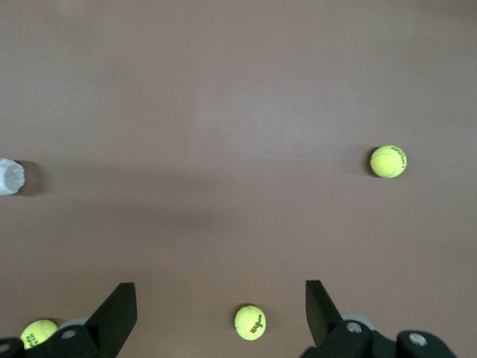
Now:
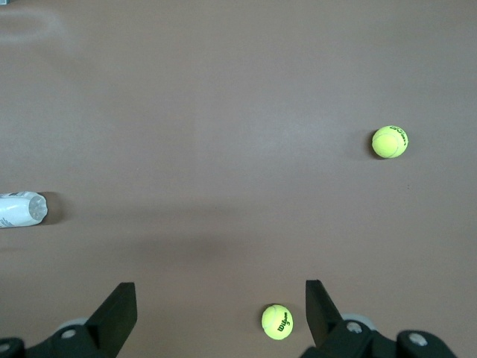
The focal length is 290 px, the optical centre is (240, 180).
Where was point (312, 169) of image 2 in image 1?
[307, 177]
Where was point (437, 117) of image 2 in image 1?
[437, 143]
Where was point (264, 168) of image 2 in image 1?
[260, 169]
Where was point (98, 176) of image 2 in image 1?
[84, 152]
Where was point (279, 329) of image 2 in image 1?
[251, 330]
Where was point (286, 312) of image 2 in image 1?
[261, 314]
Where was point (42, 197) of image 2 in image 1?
[21, 166]
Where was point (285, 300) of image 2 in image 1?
[261, 301]
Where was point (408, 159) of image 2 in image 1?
[403, 181]
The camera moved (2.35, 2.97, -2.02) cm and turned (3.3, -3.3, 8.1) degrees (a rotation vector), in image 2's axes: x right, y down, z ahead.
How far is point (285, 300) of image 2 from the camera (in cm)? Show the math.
Same point in image 1: (261, 301)
Lens distortion: small
With the camera's turn undone = (261, 301) rotated by (-3.3, 3.3, -8.1) degrees = (297, 317)
Disparity in y = 317 - 300 = 17 px
Pixels from centre = 317 - 180 = 137 px
Depth = (focal length * move down - pixels from centre * move ahead) / disparity = (290 * 2.97 - 137 * (-2.02)) / 17 = (861.3 - (-276.74)) / 17 = 1138.04 / 17 = 66.9 cm
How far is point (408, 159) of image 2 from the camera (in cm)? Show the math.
Same point in image 1: (403, 181)
Lens distortion: small
With the camera's turn undone = (403, 181) rotated by (-3.3, 3.3, -8.1) degrees = (425, 173)
Disparity in x = 425 - 408 = 17 px
Pixels from centre = 425 - 240 = 185 px
Depth = (focal length * move right - pixels from centre * move ahead) / disparity = (290 * 2.35 - 185 * (-2.02)) / 17 = (681.5 - (-373.7)) / 17 = 1055.2 / 17 = 62.1 cm
